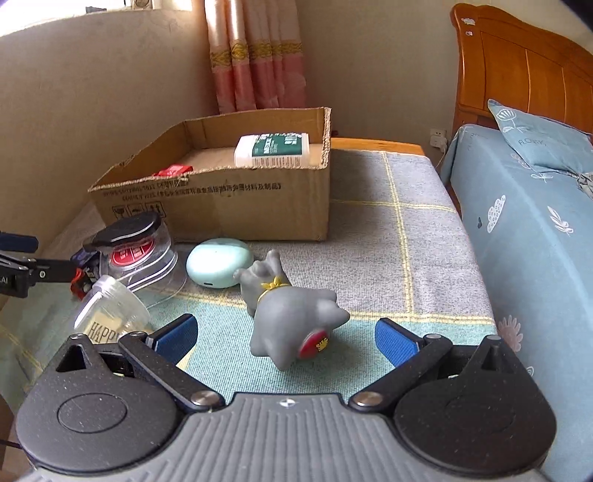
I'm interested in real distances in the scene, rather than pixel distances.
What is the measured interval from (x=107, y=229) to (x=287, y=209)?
17.4 cm

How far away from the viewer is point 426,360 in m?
0.07

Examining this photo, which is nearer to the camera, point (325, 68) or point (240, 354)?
point (240, 354)

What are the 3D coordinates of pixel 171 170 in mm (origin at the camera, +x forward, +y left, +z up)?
(313, 143, 104)

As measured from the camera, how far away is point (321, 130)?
0.41 metres

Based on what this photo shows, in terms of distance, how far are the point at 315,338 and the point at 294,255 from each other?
0.409 feet

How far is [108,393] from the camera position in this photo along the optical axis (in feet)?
0.16

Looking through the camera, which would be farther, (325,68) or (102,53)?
(325,68)

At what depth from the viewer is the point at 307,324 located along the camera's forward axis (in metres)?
0.14

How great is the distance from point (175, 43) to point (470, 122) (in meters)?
1.19

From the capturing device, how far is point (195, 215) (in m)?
0.25

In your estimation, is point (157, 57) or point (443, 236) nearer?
point (443, 236)

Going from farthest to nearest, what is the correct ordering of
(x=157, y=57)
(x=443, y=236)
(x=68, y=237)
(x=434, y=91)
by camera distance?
1. (x=434, y=91)
2. (x=157, y=57)
3. (x=68, y=237)
4. (x=443, y=236)

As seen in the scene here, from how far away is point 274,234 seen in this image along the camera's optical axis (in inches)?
10.09

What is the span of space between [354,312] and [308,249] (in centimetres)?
7.9

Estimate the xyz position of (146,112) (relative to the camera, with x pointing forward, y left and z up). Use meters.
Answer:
(0.511, 0.317, 0.323)

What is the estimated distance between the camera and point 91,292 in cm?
17.1

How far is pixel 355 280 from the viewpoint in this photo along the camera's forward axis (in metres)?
0.22

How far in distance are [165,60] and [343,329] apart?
2.326ft

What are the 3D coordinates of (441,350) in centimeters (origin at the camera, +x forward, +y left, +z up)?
(7.6, -5.1, -3.2)

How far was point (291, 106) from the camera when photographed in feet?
3.19

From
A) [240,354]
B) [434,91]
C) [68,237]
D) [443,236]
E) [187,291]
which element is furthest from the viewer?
[434,91]

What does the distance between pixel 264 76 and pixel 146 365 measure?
0.88 m
